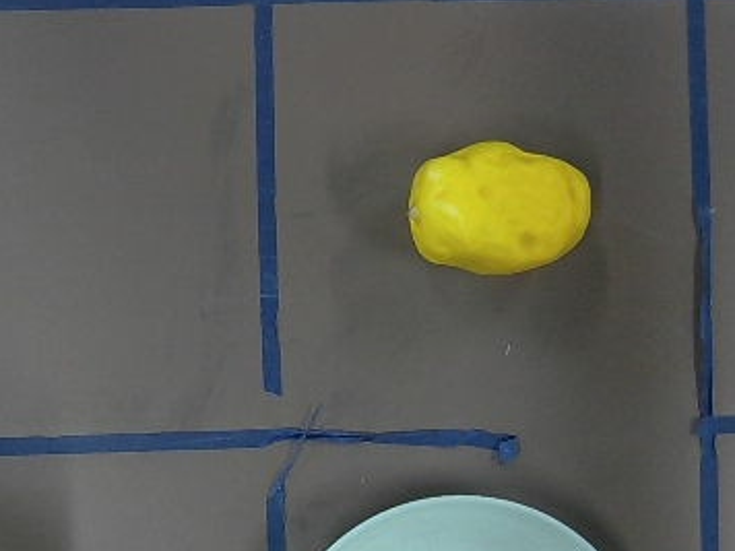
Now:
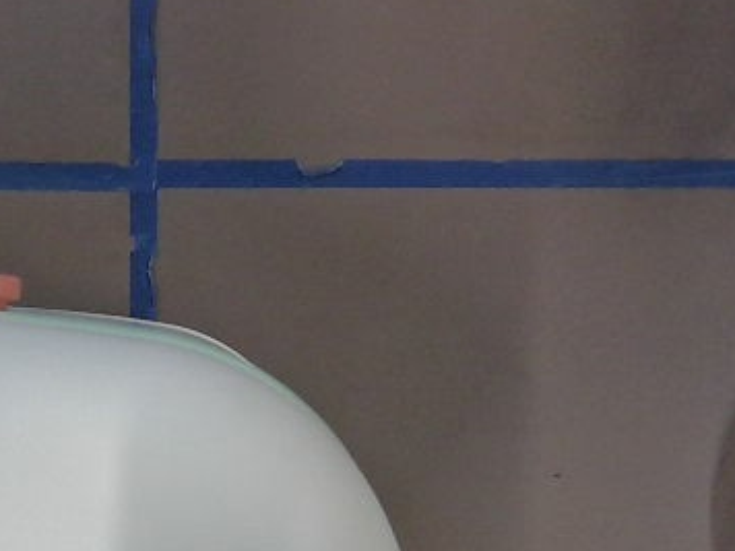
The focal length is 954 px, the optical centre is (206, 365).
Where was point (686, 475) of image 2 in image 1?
out of view
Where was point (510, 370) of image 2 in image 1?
out of view
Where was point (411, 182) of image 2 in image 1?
out of view
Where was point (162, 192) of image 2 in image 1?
out of view
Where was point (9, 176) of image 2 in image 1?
out of view
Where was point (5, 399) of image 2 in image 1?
out of view
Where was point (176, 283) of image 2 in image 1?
out of view
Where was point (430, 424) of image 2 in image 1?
out of view
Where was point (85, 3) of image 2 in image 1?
out of view
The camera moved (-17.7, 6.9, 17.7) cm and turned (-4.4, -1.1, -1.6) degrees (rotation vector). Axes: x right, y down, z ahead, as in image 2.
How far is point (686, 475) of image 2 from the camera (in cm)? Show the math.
Match in image 1: out of view, so can't triangulate
Estimated depth ≈ 35.1 cm
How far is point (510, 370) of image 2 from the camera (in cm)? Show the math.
Match in image 1: out of view, so can't triangulate
Estimated depth ≈ 34.7 cm
